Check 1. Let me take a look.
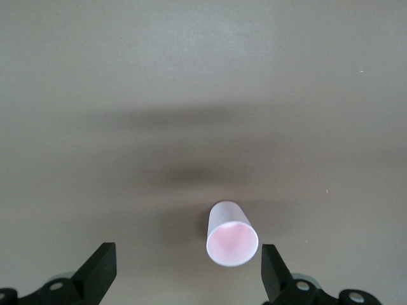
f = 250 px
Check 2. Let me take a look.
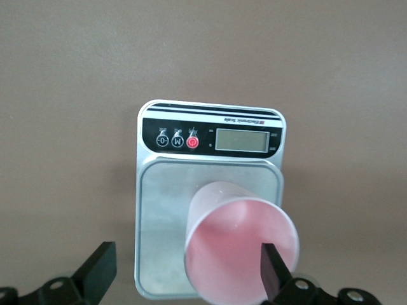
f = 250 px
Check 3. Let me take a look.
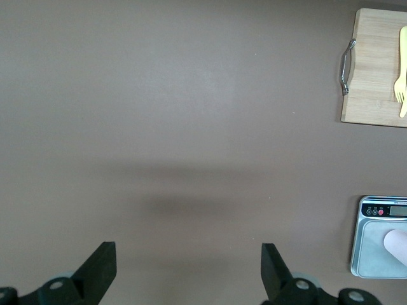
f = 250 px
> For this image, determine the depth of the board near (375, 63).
53.8 cm
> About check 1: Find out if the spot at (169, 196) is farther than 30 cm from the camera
Yes
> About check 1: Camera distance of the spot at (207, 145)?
38.8 cm
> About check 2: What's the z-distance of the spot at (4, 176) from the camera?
24.2 cm
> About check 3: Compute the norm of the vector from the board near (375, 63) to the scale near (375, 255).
44.0 cm
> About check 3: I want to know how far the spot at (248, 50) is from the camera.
52.4 cm
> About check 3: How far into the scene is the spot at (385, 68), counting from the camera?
53.9 cm
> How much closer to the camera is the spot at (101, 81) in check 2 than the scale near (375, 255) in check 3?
33.8 cm
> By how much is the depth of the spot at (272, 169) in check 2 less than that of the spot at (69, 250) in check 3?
31.4 cm
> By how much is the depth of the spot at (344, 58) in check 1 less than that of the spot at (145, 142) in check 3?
17.7 cm
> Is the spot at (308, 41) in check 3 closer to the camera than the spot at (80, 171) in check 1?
No
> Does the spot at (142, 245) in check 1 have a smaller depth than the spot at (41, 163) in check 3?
Yes
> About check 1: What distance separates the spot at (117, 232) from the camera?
42.6 cm
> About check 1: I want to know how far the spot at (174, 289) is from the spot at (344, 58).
49.4 cm
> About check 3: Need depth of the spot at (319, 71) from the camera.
53.9 cm
